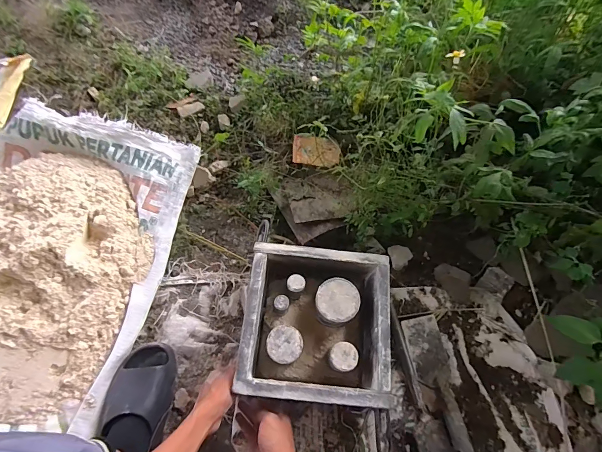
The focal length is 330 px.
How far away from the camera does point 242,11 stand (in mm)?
1093

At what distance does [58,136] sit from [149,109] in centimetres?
21.9

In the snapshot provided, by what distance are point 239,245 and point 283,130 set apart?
0.301 m

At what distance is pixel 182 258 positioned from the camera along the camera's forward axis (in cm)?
71.1

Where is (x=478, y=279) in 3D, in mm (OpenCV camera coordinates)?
(372, 111, 692)

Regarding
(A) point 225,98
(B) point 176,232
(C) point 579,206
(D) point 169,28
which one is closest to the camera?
(C) point 579,206

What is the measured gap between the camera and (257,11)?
1.075 m

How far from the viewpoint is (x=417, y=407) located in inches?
23.54

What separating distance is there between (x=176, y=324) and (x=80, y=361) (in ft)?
0.561

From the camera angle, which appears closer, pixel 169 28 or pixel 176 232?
pixel 176 232

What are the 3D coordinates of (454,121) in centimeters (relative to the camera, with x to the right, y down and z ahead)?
(17.8, -12.2, 38.3)

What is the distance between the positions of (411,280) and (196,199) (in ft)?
1.737

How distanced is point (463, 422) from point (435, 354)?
115 millimetres

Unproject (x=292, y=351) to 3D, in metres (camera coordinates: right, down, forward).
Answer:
(-0.014, 0.199, 0.524)

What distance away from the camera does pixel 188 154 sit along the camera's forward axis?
77.1 centimetres

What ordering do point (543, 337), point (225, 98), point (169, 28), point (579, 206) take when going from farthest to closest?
point (169, 28)
point (225, 98)
point (543, 337)
point (579, 206)

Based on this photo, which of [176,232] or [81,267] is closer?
[81,267]

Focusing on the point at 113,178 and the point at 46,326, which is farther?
the point at 113,178

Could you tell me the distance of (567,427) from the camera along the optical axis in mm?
578

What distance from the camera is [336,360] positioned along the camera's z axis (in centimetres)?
52.0

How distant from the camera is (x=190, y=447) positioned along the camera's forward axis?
39.5 centimetres

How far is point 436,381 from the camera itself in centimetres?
61.6

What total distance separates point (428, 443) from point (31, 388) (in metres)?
0.701
